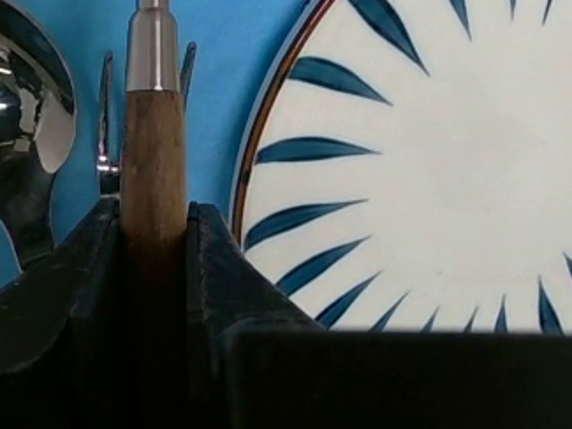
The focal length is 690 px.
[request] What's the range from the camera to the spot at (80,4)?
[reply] roughly 15.8 centimeters
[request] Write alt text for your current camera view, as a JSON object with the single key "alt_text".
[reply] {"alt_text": "Black gripper jaws hold a wooden handle with a metal collar beside a white plate with blue leaf-like strokes and a brown rim, with shiny metal items to the left on a blue surface."}
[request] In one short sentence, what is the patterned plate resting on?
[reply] The patterned plate is resting on a blue surface.
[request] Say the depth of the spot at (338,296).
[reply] roughly 23.2 centimeters
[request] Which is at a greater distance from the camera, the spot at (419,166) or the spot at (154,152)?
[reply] the spot at (419,166)
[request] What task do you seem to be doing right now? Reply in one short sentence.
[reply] I seem to be moving a wooden-handled utensil while setting or clearing a table.
